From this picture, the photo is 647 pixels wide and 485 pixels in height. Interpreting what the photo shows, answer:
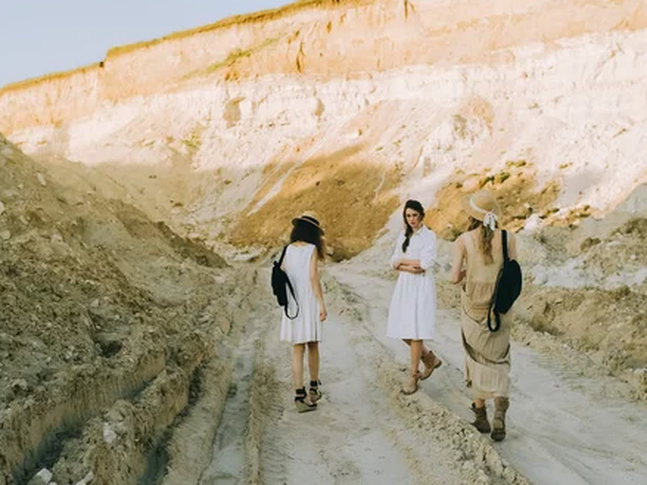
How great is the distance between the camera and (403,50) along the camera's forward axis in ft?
113

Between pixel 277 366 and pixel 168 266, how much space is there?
5.82 meters

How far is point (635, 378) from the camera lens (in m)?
6.78

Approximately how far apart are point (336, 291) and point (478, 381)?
296 inches

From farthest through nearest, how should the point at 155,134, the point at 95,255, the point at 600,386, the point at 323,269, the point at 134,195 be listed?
the point at 155,134
the point at 134,195
the point at 323,269
the point at 95,255
the point at 600,386

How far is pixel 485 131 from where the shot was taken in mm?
28206

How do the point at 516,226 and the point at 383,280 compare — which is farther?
the point at 516,226

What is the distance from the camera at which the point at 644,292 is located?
978cm

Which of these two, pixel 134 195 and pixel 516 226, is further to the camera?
pixel 134 195

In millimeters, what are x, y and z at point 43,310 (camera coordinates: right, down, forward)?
(-2360, 574, 6333)

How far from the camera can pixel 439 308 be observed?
11.3 meters

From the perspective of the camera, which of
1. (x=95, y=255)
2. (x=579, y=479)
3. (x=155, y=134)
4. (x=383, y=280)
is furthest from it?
(x=155, y=134)

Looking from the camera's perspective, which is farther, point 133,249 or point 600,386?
point 133,249

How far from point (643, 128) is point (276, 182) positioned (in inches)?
623

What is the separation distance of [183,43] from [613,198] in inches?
1249

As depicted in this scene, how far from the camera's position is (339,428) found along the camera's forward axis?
5.68m

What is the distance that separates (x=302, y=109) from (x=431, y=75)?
7.27 m

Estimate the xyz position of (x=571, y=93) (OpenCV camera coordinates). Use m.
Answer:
(9.36, -5.63, 27.73)

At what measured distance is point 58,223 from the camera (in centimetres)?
1044

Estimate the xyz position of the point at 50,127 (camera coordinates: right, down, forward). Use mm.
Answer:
(-18226, -7680, 50548)

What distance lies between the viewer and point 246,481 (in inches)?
179

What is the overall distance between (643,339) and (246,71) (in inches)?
1396

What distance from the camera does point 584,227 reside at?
15076mm
